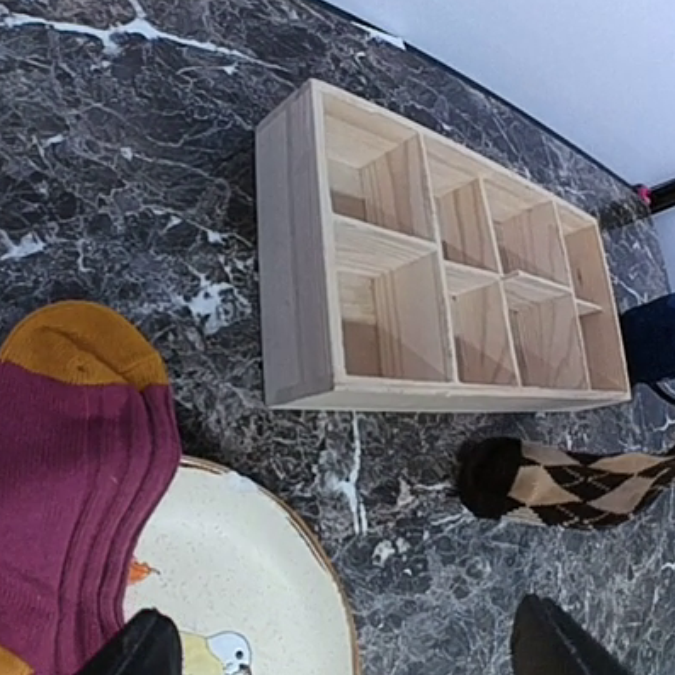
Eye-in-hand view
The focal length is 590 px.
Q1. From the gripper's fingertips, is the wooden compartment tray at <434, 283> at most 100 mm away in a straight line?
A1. nope

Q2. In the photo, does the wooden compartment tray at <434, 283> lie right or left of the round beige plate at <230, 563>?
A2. right

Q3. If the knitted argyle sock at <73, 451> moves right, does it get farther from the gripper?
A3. nope

